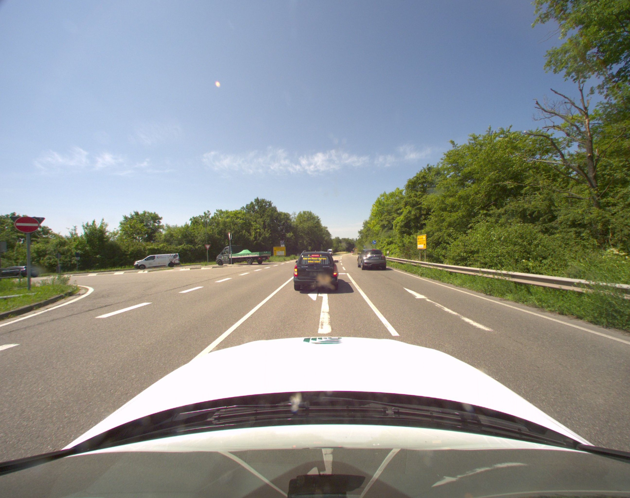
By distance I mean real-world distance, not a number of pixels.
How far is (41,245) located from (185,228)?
19.3 m

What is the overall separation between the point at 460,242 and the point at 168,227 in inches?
1815

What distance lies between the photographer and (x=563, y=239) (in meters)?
9.50

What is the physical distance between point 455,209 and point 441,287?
8189mm

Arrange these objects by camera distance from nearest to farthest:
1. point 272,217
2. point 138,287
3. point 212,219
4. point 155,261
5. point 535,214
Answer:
1. point 138,287
2. point 535,214
3. point 155,261
4. point 212,219
5. point 272,217

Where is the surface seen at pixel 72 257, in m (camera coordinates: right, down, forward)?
(-35.46, 1.34, 33.90)

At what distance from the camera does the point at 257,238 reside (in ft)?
173

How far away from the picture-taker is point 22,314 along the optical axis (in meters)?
6.05

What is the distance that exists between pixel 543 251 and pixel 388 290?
239 inches

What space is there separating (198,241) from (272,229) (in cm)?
2081

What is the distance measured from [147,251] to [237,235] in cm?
1544

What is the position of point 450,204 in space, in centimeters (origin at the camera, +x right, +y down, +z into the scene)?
(863, -282, 1547)

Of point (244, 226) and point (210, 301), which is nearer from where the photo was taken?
point (210, 301)

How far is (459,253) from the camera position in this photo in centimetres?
1259

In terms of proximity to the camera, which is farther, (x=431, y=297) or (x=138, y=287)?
(x=138, y=287)

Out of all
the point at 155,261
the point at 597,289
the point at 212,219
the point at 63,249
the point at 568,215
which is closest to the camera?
the point at 597,289

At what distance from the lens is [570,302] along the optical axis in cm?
530

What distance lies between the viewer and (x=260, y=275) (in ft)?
46.0

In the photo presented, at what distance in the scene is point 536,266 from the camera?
28.7ft

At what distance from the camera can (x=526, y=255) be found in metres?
9.30

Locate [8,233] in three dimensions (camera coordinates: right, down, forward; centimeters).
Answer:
(-4516, -197, 3425)

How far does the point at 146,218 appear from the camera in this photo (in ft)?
145

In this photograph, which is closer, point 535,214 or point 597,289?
point 597,289
